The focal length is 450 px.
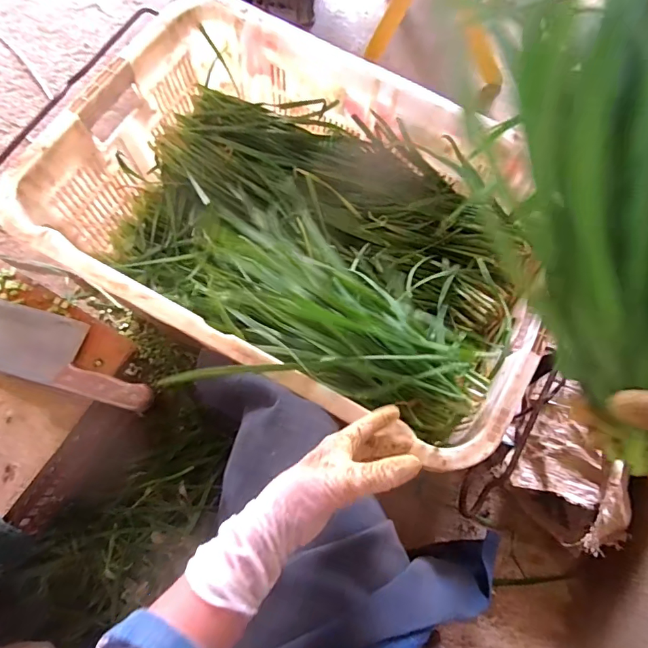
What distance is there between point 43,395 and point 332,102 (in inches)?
24.24

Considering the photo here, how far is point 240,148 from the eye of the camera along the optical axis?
2.556ft

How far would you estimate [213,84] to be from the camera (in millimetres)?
857

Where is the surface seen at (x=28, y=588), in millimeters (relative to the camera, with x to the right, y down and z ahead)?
(-492, 443, 722)

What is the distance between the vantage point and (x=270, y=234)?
0.688 meters

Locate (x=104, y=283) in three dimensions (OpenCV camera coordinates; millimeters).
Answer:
(-264, -46, 550)

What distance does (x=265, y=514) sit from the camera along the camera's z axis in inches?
12.17

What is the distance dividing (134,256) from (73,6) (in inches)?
43.75

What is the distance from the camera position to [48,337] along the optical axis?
57.4 centimetres

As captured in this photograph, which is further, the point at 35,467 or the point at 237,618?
the point at 35,467

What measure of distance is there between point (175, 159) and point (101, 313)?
0.367 meters

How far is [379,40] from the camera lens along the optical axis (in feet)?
4.002

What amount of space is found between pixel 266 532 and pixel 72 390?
35.9 centimetres

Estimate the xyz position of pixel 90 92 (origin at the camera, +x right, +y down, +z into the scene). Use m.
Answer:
(-0.328, -0.322, 0.667)

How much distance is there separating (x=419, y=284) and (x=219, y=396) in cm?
32.2

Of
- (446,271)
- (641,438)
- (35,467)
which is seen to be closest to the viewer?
(641,438)

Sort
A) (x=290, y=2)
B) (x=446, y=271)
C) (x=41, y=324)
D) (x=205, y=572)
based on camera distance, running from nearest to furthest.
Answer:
(x=205, y=572), (x=41, y=324), (x=446, y=271), (x=290, y=2)

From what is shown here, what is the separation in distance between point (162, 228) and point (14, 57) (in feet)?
3.140

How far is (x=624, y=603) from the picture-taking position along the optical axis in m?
0.673

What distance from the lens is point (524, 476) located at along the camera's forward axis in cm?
74.1

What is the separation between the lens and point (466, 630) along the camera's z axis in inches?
28.48

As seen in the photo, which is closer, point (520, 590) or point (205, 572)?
point (205, 572)

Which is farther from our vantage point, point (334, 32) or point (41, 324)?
point (334, 32)
